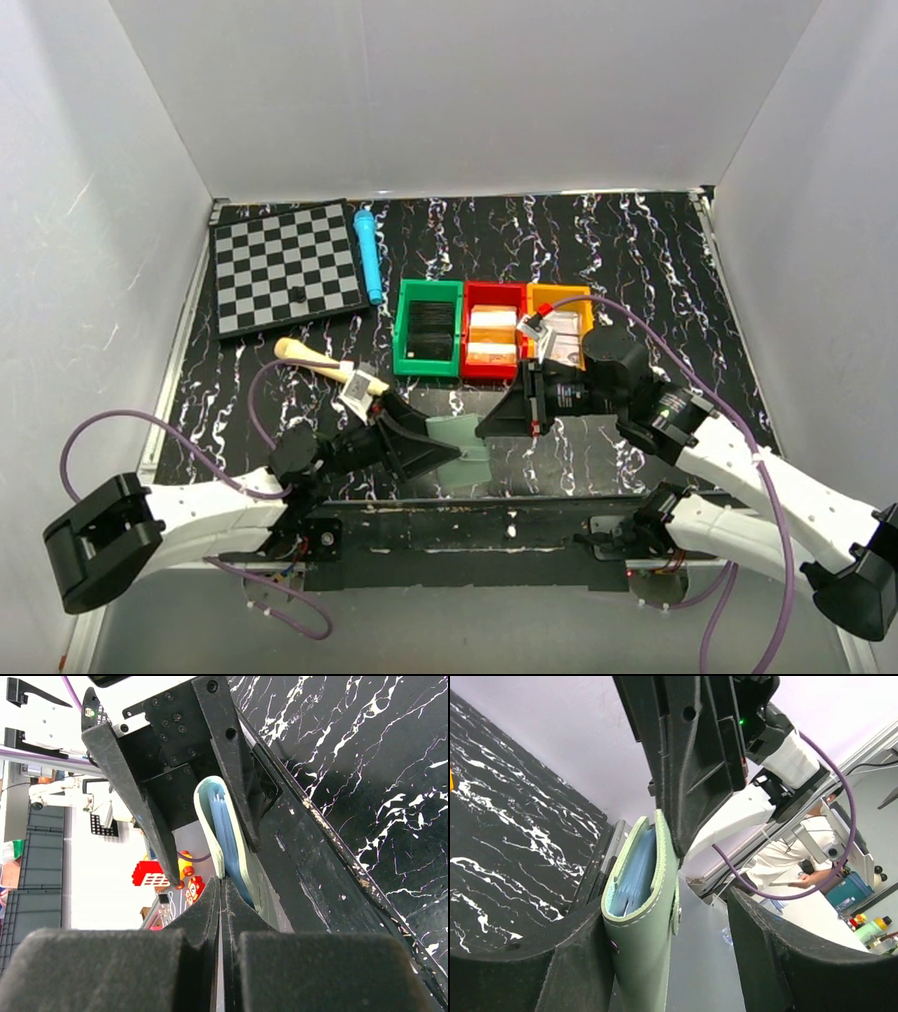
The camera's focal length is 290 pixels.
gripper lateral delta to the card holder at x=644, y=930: 0.5 in to the left
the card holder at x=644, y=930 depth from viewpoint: 4.4 in
